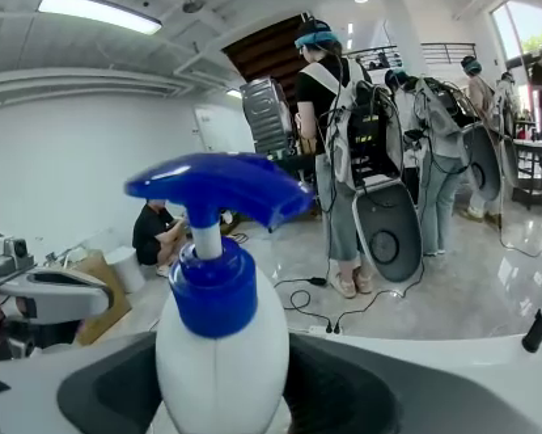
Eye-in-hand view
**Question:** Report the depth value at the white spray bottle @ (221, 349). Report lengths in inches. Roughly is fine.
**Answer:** It's about 2 in away.

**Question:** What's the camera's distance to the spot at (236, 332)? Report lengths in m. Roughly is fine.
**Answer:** It's roughly 0.06 m from the lens.

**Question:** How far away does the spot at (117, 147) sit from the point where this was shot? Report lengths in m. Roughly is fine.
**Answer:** Roughly 2.22 m from the viewpoint.

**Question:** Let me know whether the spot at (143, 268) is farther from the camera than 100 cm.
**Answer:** Yes.

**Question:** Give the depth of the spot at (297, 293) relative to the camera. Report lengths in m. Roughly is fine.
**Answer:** The spot at (297, 293) sits about 1.44 m away.

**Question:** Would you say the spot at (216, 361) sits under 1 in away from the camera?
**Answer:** No.

